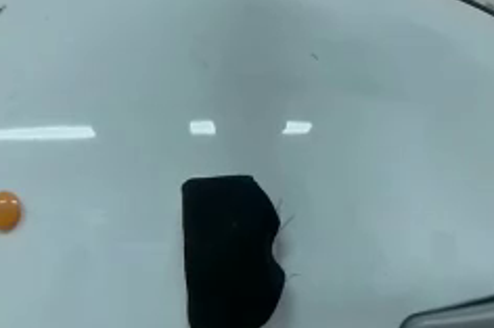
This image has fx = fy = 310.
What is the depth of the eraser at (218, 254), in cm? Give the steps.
True size ≈ 7.0 cm
Endpoints: (186, 256), (276, 252)
Size in pixels = sqrt((276 - 186)^2 + (256 - 252)^2) = 90 px
Depth = focal length * true size / size in pixels = 310 * 7.0 / 90 = 24.1 cm
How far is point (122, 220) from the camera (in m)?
0.24
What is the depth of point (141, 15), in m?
0.31
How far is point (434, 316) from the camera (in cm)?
12.7
